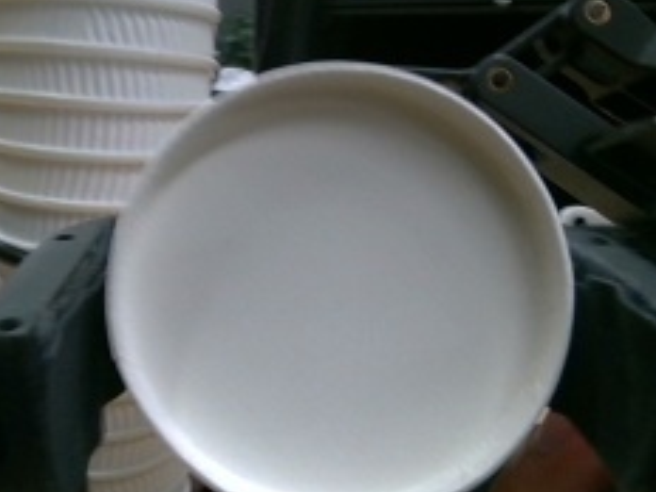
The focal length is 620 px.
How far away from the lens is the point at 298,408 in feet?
0.282

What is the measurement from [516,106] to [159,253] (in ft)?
0.243

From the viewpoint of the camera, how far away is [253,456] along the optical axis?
83 millimetres

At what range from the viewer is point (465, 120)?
0.087 metres

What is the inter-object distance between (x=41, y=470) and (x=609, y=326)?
72 millimetres

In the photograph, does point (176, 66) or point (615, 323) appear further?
point (176, 66)

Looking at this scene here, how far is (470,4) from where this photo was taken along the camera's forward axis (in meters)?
1.268

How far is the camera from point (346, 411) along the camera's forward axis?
0.086 meters

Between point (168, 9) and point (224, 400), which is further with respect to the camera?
point (168, 9)

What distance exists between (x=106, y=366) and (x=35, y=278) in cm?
1.8

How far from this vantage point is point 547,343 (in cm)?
8.4

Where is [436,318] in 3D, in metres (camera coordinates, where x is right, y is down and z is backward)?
(0.015, 0.010, -0.088)

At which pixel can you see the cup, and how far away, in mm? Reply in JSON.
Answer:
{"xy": [340, 289], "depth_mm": 88}

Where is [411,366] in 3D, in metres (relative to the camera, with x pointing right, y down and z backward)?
(0.011, 0.017, -0.087)

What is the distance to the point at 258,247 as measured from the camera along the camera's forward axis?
88 millimetres

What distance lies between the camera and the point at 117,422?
0.673 feet

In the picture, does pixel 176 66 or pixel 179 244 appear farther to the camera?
pixel 176 66
